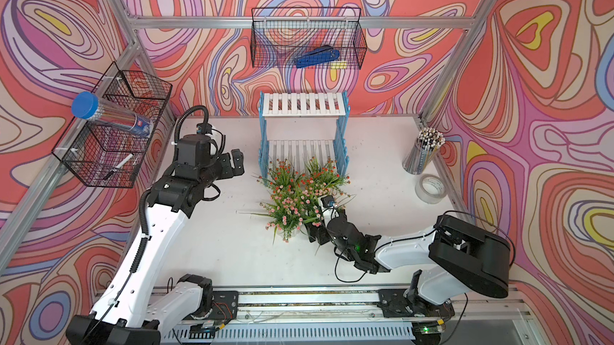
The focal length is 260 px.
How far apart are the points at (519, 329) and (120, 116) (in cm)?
121.9
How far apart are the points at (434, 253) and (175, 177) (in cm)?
51.1
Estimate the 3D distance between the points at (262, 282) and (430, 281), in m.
0.462
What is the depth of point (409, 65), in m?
1.069
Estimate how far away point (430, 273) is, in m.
0.619
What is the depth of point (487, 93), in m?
0.873
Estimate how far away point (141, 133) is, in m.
0.787
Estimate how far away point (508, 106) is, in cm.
79.1
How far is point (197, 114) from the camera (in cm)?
125.1
